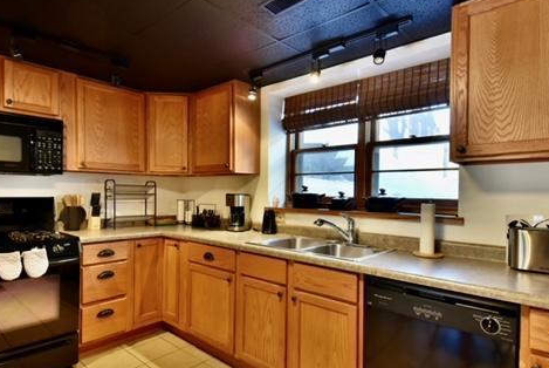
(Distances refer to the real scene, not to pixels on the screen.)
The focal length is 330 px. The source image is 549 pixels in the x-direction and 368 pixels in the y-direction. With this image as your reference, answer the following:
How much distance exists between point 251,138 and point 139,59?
1.09 metres

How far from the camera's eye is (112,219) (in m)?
3.09

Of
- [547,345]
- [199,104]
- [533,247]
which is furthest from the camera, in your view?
[199,104]

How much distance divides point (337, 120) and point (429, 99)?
2.29 feet

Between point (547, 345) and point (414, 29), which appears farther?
point (414, 29)

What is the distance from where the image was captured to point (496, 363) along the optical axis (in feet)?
4.12

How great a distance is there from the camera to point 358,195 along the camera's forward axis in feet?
8.45

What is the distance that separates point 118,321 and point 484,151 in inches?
107

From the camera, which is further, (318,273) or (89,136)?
(89,136)

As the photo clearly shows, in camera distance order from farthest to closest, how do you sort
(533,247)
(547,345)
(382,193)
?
(382,193) → (533,247) → (547,345)

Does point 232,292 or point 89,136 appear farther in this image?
point 89,136

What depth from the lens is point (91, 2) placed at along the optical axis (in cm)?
173

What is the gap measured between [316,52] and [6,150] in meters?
2.35

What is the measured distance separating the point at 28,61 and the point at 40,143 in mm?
601

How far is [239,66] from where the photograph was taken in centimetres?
261

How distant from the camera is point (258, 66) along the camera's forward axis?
2612 millimetres

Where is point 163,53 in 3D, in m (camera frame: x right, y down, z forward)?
(-0.79, -0.92, 2.35)

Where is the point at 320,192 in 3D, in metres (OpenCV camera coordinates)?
(0.39, 0.08, 2.84)

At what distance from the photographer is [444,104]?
84.7 inches

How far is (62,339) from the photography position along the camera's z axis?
2191mm

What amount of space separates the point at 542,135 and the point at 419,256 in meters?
0.83

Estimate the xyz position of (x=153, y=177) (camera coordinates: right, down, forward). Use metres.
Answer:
(-1.30, -0.06, 3.52)

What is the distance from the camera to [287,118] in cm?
303
